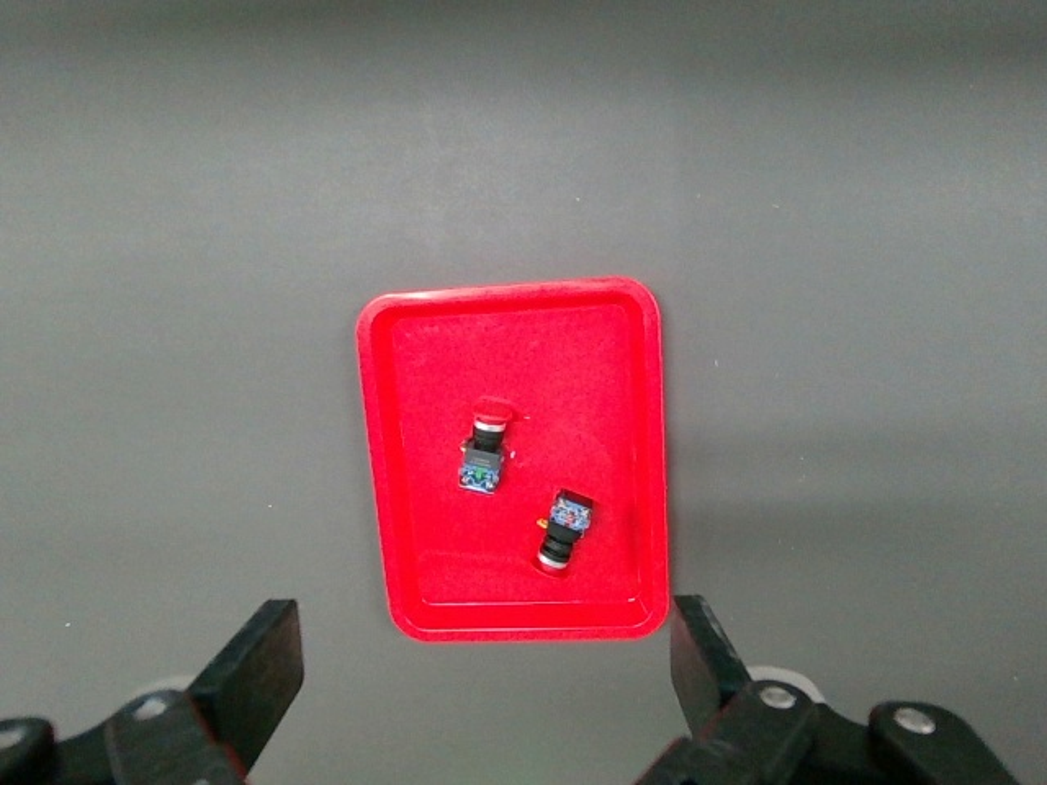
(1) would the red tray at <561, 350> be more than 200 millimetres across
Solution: yes
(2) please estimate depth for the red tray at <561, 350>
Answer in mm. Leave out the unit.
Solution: 573
